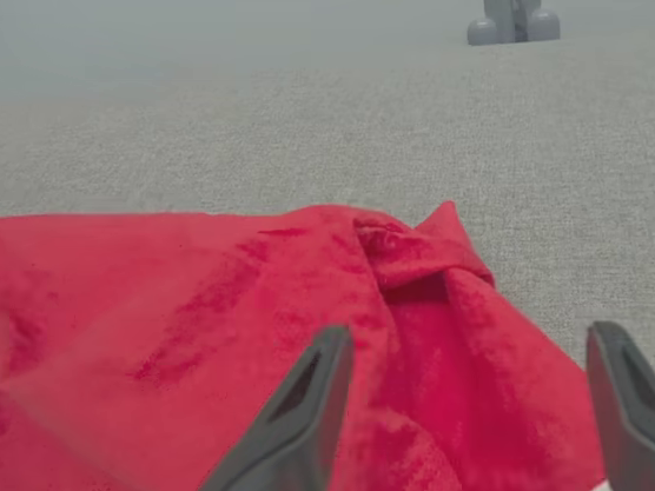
Estimate how far from the lens point 328,367 is. A rough figure will do.
93 millimetres
What's the z-distance of the red cloth at 61,312 from the camera? A rough figure will do.
202 millimetres
Depth of point 553,237 from the viewer? A rough figure will do.
226 millimetres
How far does point 509,172 lie from the point of view of this shot? A rough figure will do.
263 millimetres
whats closer to the camera point 316,165 or point 193,84
point 316,165
